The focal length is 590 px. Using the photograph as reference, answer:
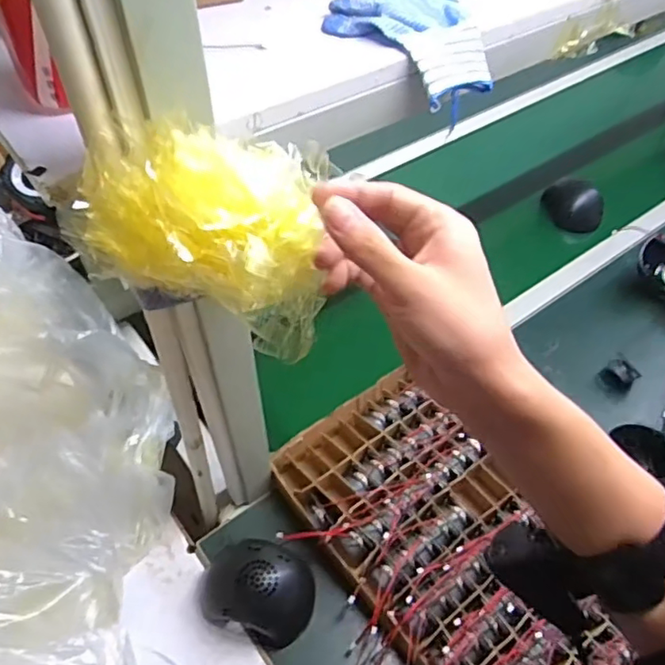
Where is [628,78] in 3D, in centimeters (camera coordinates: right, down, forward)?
(109.5, -93.6, 214.9)

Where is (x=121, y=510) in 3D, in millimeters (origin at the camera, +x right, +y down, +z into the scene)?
(-245, 208, 686)

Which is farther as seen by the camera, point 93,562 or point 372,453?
point 372,453

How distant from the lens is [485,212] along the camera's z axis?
1.239 meters

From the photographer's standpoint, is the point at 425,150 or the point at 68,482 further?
the point at 425,150

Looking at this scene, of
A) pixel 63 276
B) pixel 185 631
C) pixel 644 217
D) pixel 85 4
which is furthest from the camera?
pixel 644 217

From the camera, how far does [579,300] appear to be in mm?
997

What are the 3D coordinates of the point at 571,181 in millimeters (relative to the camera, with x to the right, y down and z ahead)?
(462, -290, 1121)

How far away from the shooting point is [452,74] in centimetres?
49.3

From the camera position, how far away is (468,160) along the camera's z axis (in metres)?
1.391

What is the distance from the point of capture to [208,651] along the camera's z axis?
648 millimetres

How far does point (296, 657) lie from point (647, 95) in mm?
2197

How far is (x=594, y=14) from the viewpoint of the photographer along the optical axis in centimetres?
60.8

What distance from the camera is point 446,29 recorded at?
502 millimetres

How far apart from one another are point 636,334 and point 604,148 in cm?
52.2

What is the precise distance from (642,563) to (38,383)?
72.1 centimetres

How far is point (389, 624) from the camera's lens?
0.629 metres

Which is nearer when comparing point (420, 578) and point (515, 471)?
point (515, 471)

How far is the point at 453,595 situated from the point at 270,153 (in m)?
0.533

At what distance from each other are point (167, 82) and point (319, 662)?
0.605 meters

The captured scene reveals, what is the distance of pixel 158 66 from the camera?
12.47 inches

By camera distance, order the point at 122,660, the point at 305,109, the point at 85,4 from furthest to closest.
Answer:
the point at 122,660
the point at 305,109
the point at 85,4

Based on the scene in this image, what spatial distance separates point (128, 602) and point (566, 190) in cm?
101.4
